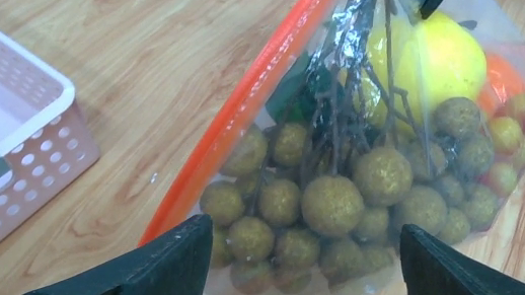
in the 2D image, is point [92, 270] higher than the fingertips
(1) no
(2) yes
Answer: (1) no
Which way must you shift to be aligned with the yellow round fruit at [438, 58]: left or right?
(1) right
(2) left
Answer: (1) right
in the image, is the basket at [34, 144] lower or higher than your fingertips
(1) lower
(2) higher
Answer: (2) higher
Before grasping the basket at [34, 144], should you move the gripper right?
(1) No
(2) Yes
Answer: (1) No
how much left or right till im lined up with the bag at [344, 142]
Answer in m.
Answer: Right by 0.016 m
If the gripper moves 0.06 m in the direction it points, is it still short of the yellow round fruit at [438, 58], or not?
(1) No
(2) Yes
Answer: (2) Yes
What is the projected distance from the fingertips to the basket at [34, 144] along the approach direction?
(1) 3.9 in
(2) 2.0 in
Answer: (1) 3.9 in
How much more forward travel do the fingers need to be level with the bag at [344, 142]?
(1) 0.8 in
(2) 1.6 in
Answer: (2) 1.6 in
